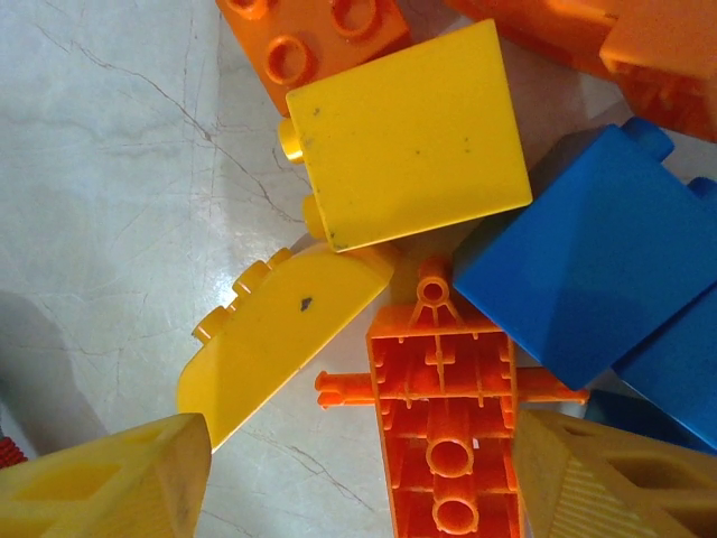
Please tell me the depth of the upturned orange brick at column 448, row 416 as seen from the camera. 10.2 centimeters
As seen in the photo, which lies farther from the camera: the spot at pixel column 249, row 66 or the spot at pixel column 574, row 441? the spot at pixel column 249, row 66
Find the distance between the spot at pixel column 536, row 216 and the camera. 7.8 centimeters
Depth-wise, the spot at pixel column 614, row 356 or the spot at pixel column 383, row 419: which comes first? the spot at pixel column 614, row 356
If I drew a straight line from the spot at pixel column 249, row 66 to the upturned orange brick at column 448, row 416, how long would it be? 9.9 centimeters
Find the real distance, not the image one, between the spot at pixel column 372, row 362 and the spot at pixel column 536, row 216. 4.7 centimeters
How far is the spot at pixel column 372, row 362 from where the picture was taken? 9.9 centimeters
